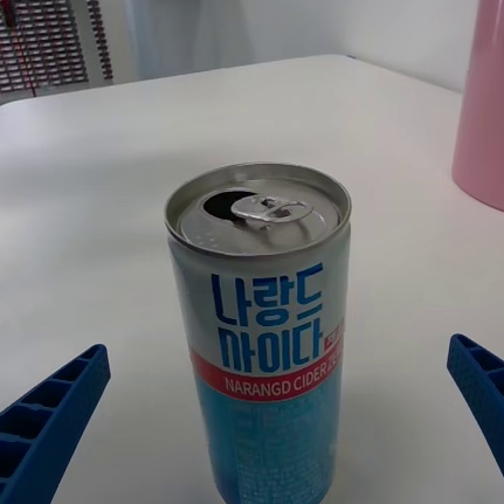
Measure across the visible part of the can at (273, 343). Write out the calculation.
Actual span ≈ 4.6 cm
Edge pixels: (188, 343), (342, 343)
Span in pixels = 342 - 188 = 154 px
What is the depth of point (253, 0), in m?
1.158
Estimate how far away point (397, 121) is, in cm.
55.7
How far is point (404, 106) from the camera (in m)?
0.604
